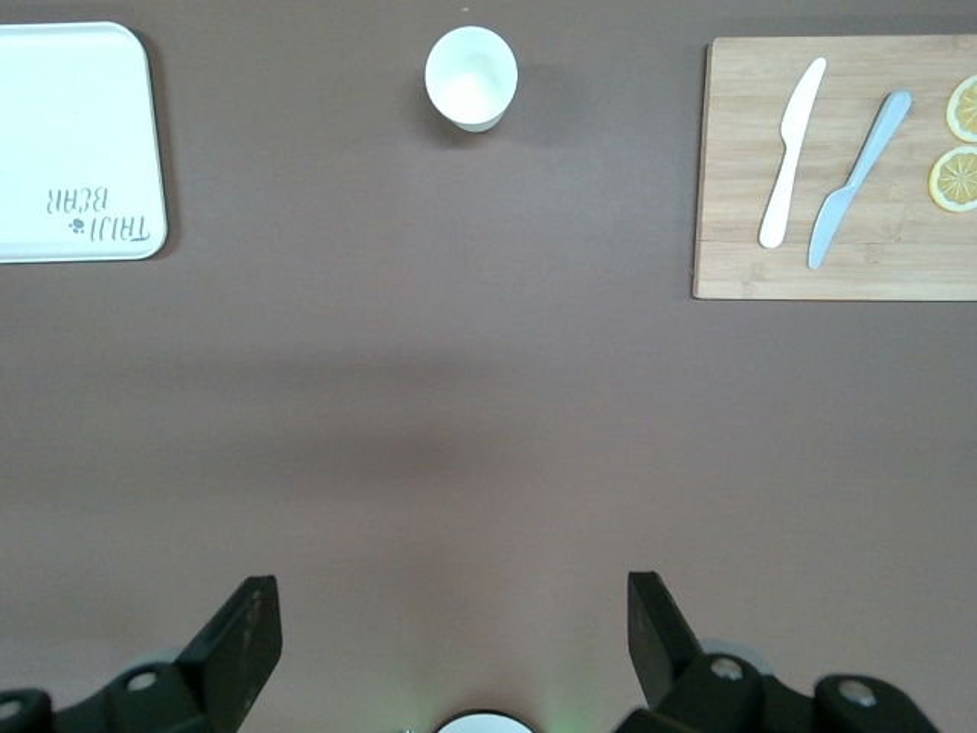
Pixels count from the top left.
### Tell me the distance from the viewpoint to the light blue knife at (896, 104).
0.540 meters

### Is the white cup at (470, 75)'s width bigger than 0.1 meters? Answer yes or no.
no

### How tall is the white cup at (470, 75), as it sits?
0.081 meters

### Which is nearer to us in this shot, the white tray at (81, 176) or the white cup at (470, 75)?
the white cup

